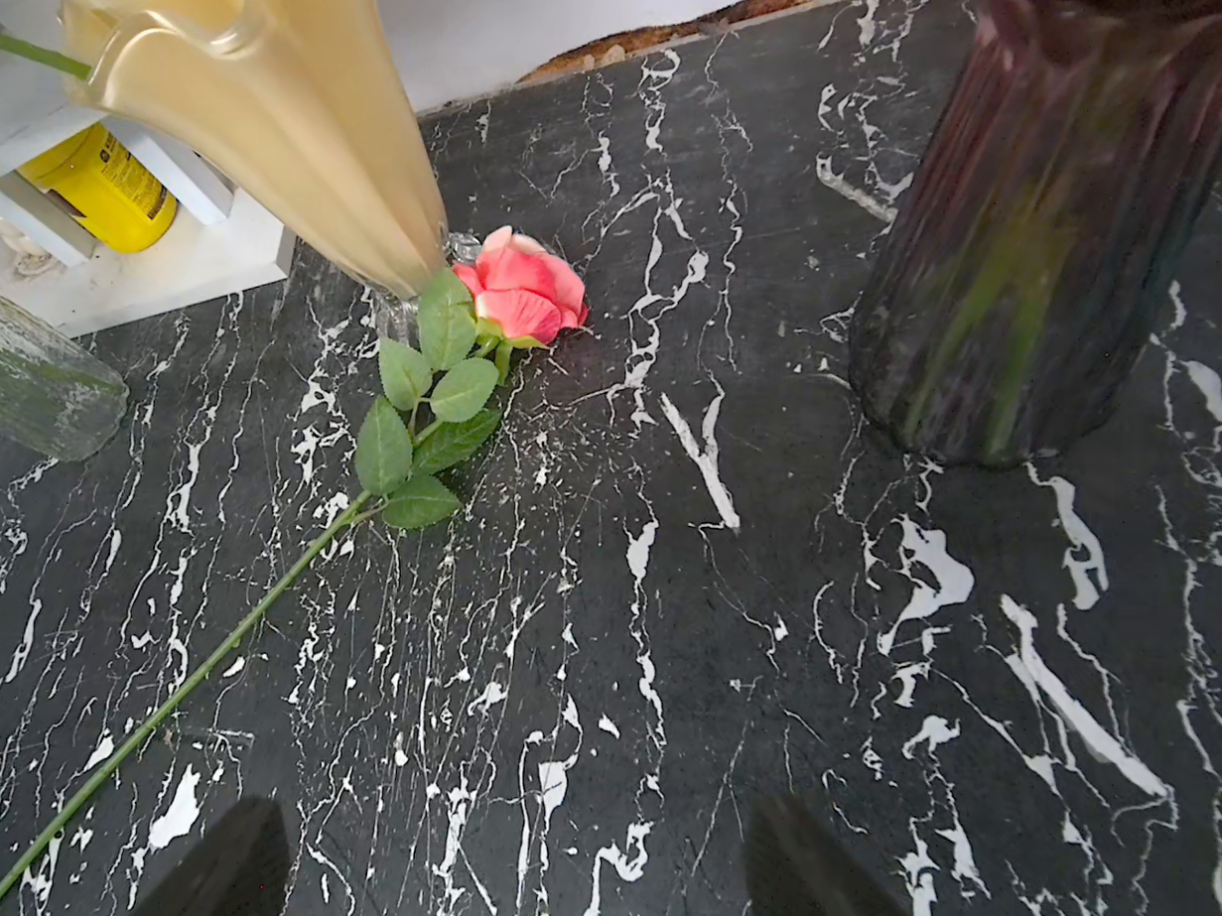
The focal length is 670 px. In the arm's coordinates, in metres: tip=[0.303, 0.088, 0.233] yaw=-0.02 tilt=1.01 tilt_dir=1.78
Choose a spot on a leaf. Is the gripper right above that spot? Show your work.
Leaf: at (382, 461)
Spot straight below the gripper: (715, 838)
Gap right in the image ≈ -0.162 m
Gap up in the image ≈ 0.180 m
Image right, in the arm's axes = (cos(yaw), sin(yaw)) = (cos(-0.02), sin(-0.02)) = (1.000, -0.020)
Image up, in the arm's axes = (-sin(yaw), cos(yaw)) = (0.020, 1.000)
Move = gap right * image right + gap up * image up = -0.162 * (1.000, -0.020) + 0.180 * (0.020, 1.000) = (-0.158, 0.183) m
Goal = tip + move = (0.303, 0.088) + (-0.158, 0.183) = (0.145, 0.271) m
Distance to move = sqrt((-0.158)^2 + 0.183^2) = 0.242 m
Lined up (within 0.02 m)? 0.242 >= 0.02, so no
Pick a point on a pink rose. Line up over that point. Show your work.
Pink rose: at (528, 293)
Spot straight below the gripper: (715, 838)
Gap right in the image ≈ -0.062 m
Gap up in the image ≈ 0.249 m
Image right, in the arm's axes = (cos(yaw), sin(yaw)) = (cos(-0.02), sin(-0.02)) = (1.000, -0.020)
Image up, in the arm's axes = (-sin(yaw), cos(yaw)) = (0.020, 1.000)
Move = gap right * image right + gap up * image up = -0.062 * (1.000, -0.020) + 0.249 * (0.020, 1.000) = (-0.057, 0.250) m
Goal = tip + move = (0.303, 0.088) + (-0.057, 0.250) = (0.246, 0.338) m
Distance to move = sqrt((-0.057)^2 + 0.250^2) = 0.256 m
Lined up to begin with (within 0.02 m)? 0.256 >= 0.02, so no
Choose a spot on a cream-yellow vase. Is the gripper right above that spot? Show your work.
Cream-yellow vase: at (317, 119)
Spot straight below the gripper: (715, 838)
Gap right in the image ≈ -0.112 m
Gap up in the image ≈ 0.250 m
Image right, in the arm's axes = (cos(yaw), sin(yaw)) = (cos(-0.02), sin(-0.02)) = (1.000, -0.020)
Image up, in the arm's axes = (-sin(yaw), cos(yaw)) = (0.020, 1.000)
Move = gap right * image right + gap up * image up = -0.112 * (1.000, -0.020) + 0.250 * (0.020, 1.000) = (-0.107, 0.252) m
Goal = tip + move = (0.303, 0.088) + (-0.107, 0.252) = (0.196, 0.340) m
Distance to move = sqrt((-0.107)^2 + 0.252^2) = 0.274 m
Lined up (within 0.02 m)? 0.274 >= 0.02, so no
